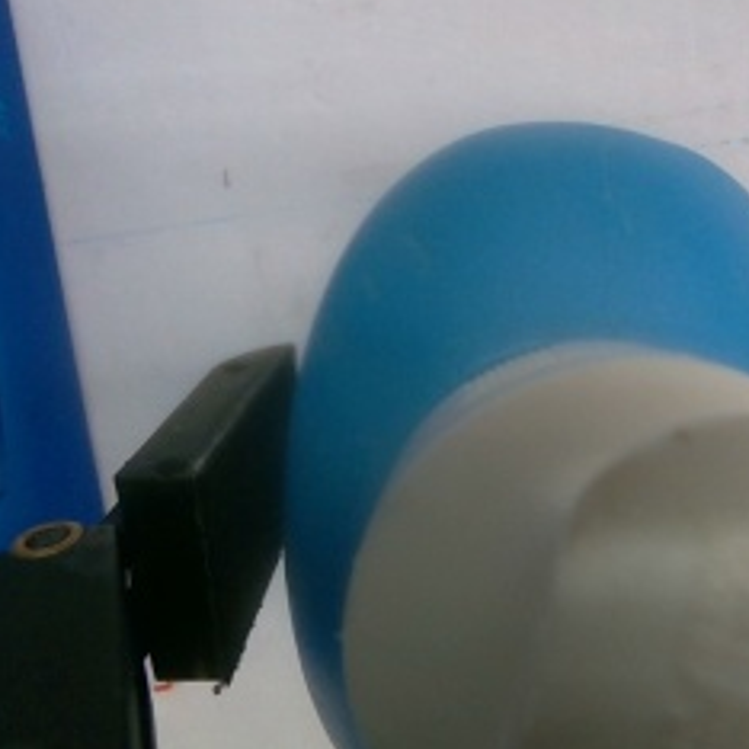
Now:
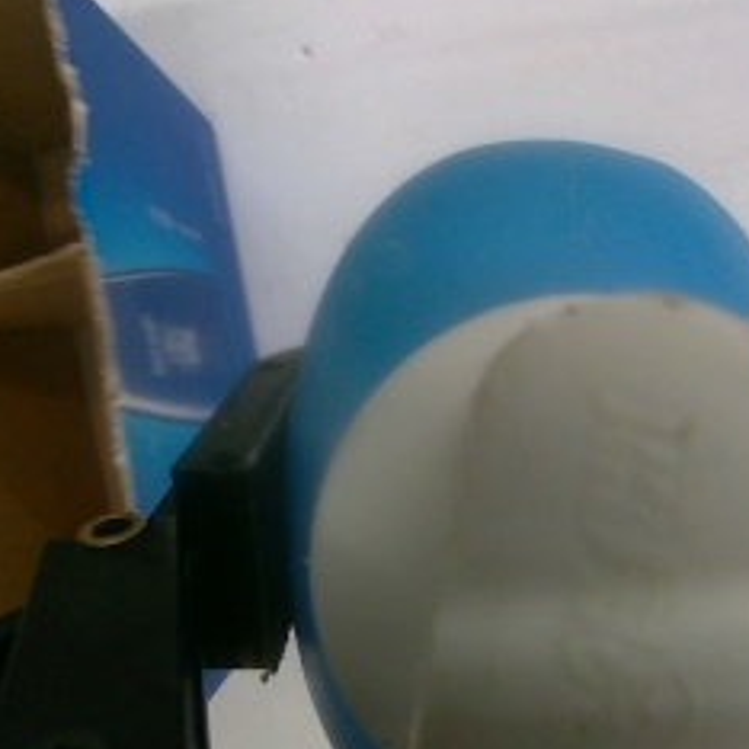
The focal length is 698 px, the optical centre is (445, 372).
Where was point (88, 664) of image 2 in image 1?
on the gripper
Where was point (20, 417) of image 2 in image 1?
out of view
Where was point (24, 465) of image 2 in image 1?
out of view
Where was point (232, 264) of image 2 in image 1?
[20, 207]
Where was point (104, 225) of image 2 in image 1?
out of view
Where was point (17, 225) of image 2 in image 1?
out of view
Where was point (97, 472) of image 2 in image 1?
out of view
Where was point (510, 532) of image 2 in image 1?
moved
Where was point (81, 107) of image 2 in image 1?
out of view
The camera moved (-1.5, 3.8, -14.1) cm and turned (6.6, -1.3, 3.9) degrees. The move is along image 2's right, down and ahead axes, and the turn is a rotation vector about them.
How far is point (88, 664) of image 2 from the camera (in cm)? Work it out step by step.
Match in image 1: it moves with the camera, so can't triangulate
Depth ≈ 5.7 cm
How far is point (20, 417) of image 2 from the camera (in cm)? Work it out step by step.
Match in image 1: out of view, so can't triangulate
Depth ≈ 30.7 cm
